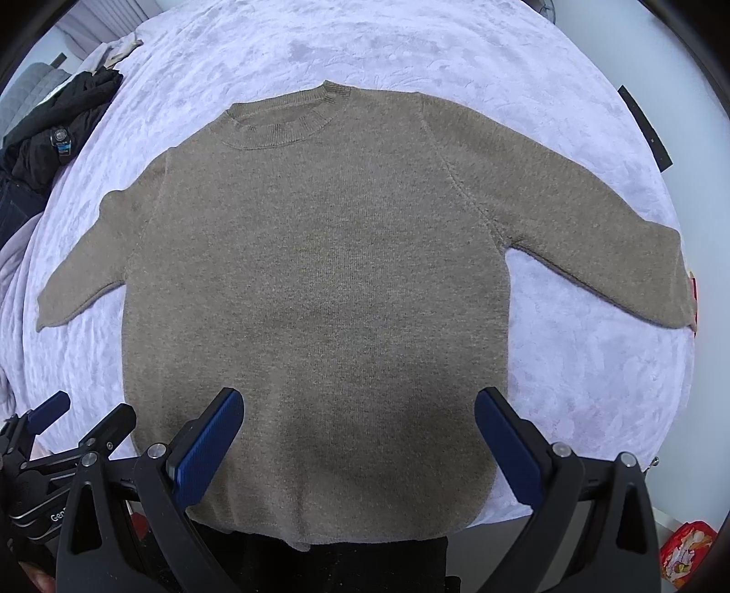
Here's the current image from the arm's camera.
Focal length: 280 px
distance camera pixel column 252, row 193
[a] 434 millimeters [b] 250 millimeters
b
How far is pixel column 247, row 234 from where the picture was taken?
[a] 911 millimeters [b] 243 millimeters [c] 470 millimeters
b
Report the point-to-point distance between pixel column 215, row 373 and pixel column 252, row 193.
[a] 67 millimeters [b] 176 millimeters [c] 109 millimeters [d] 285 millimeters
b
110 millimeters: is pixel column 388, row 83 farther than that from the camera?
[a] Yes [b] No
a
Which one is farther, camera-wise: pixel column 167, row 173 or pixel column 447, row 330?
[a] pixel column 447, row 330 [b] pixel column 167, row 173
b
From pixel column 574, row 289, how far is pixel column 247, row 234?
[a] 138 millimeters [b] 207 millimeters [c] 92 millimeters [d] 310 millimeters
d
